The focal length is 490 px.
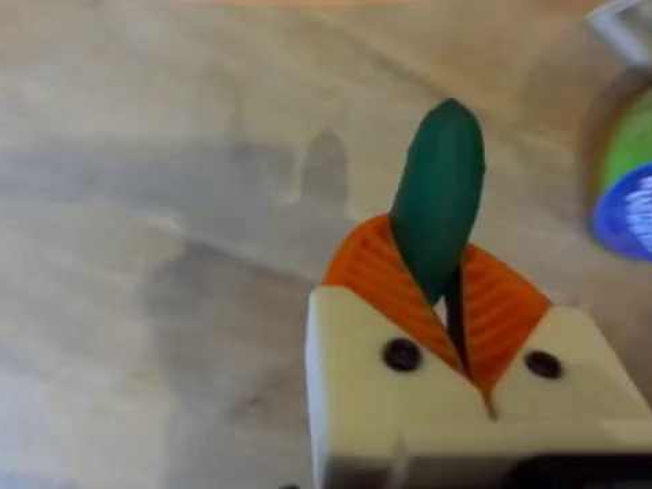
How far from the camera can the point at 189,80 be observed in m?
0.292

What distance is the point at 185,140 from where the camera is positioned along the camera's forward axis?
0.290 metres

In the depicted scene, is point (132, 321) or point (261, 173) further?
point (261, 173)

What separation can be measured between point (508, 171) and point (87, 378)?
0.992 ft

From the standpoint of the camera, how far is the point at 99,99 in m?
0.276

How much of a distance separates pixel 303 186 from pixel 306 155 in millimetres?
20

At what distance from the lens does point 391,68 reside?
1.089 feet

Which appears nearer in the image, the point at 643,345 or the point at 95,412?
the point at 95,412

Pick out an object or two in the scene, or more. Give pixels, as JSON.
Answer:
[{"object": "vegetable", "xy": [439, 190]}]

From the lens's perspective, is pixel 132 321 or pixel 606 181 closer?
pixel 132 321

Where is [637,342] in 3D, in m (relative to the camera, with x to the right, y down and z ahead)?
(0.232, 0.074, 0.383)

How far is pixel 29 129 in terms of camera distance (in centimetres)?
26.4

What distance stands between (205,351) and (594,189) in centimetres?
29.3

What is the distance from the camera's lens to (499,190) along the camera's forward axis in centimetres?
35.4

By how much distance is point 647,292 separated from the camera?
389 millimetres

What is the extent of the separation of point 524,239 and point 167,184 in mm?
246

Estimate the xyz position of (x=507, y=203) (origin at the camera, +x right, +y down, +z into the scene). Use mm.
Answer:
(126, -29, 355)

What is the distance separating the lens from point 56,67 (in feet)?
0.886
